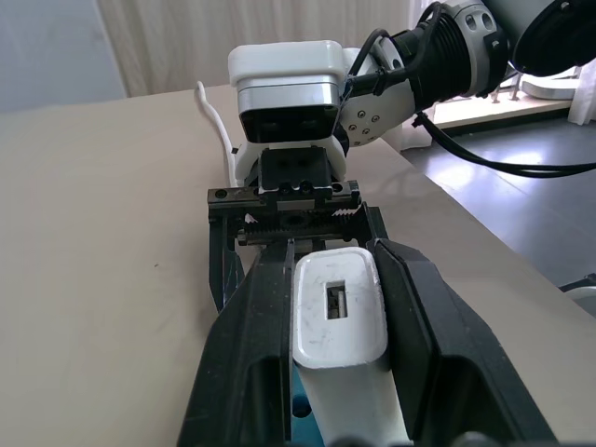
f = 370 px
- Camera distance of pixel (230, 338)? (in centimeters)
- 6.4 cm
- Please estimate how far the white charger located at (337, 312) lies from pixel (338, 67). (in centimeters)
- 10.9 cm
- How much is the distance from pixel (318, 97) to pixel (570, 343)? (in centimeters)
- 17.2 cm
